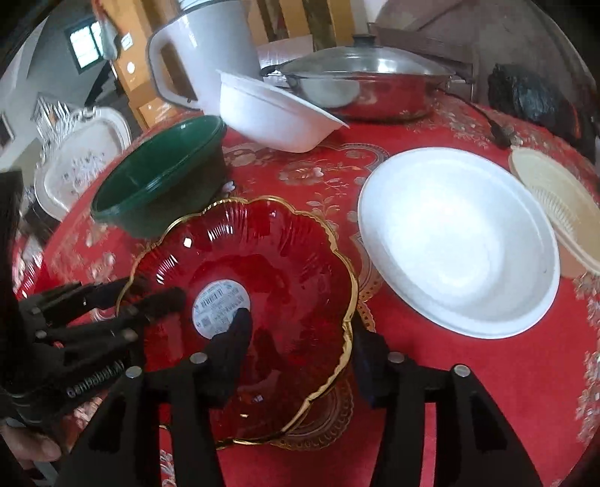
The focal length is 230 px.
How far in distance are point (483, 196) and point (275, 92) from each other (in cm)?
16.8

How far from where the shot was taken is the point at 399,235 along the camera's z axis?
0.12 meters

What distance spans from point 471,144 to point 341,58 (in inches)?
10.39

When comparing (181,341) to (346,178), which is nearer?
(181,341)

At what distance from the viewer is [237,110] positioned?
0.16 metres

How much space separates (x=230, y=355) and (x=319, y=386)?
39 mm

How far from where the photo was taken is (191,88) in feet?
1.03

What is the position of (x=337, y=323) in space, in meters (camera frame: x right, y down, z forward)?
(0.019, 0.033, 0.107)

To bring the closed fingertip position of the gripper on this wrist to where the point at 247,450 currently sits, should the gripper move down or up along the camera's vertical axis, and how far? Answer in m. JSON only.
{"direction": "down", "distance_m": 0.070}

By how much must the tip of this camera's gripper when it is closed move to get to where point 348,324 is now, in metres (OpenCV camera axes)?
(0.022, -0.005, -0.029)

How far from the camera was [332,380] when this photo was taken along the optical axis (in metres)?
0.08

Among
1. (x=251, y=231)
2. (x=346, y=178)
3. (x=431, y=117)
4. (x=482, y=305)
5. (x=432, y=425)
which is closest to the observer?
(x=432, y=425)

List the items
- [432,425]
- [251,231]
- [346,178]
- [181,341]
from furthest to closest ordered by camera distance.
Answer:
[346,178] → [251,231] → [181,341] → [432,425]

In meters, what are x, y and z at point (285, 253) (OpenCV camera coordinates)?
(-0.008, -0.001, 0.149)

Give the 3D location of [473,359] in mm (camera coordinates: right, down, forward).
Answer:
(100, 59, 93)

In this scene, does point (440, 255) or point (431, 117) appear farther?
point (431, 117)

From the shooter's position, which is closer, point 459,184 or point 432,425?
point 432,425

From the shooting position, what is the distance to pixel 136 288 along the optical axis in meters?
0.14

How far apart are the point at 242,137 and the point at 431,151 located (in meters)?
0.26

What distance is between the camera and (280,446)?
90 millimetres

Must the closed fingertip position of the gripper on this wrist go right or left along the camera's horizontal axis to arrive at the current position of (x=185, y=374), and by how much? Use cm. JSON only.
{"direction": "left", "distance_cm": 3.9}

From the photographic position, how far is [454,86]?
0.29 m

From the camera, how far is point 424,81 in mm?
172

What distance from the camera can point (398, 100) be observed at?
0.20m

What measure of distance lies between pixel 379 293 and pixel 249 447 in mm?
118

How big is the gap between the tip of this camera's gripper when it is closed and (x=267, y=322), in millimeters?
19

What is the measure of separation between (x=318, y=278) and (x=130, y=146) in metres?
0.71
